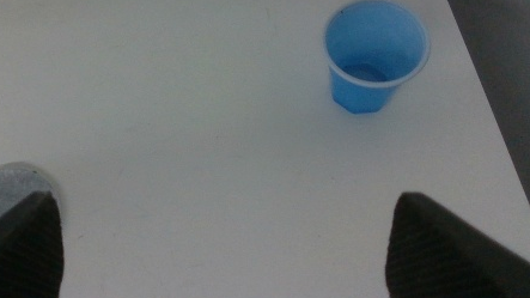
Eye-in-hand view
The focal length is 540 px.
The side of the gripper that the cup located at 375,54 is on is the right.
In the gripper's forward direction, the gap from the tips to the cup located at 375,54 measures 0.312 m.
